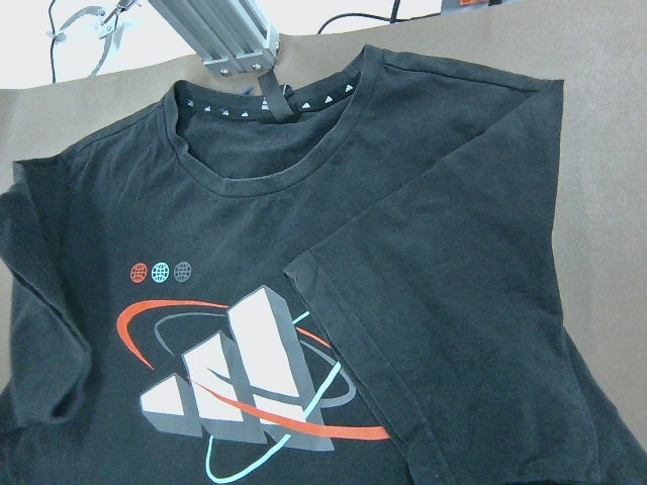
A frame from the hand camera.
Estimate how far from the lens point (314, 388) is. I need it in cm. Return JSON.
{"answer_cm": 33.1}
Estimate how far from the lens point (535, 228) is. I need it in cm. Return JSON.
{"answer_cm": 30.5}
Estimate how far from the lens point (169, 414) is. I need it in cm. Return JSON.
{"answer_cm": 36.4}
